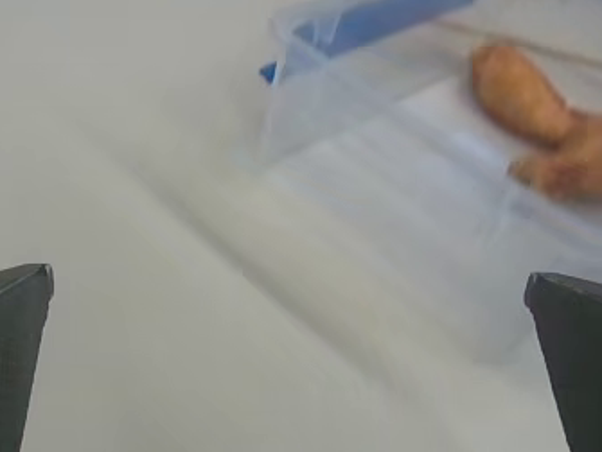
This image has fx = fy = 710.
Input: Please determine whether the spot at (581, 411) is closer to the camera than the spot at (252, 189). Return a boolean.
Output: true
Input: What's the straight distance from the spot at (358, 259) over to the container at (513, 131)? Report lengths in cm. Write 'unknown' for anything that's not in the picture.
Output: From the spot at (358, 259) to the container at (513, 131) it is 12cm.
